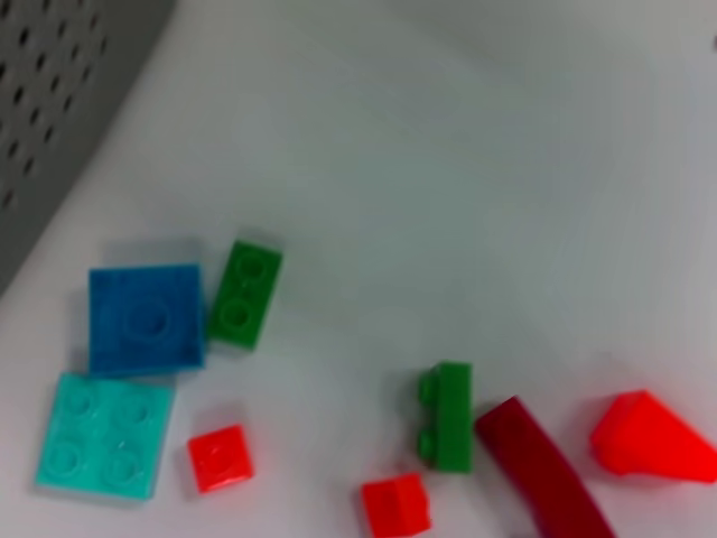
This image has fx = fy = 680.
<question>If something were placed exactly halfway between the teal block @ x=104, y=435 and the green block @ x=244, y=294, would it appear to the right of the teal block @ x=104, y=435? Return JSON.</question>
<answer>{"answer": "yes"}</answer>
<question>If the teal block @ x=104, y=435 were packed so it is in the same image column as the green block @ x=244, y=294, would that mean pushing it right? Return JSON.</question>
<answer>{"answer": "yes"}</answer>
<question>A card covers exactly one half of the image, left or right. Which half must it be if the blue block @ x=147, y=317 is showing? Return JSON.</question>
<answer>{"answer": "right"}</answer>
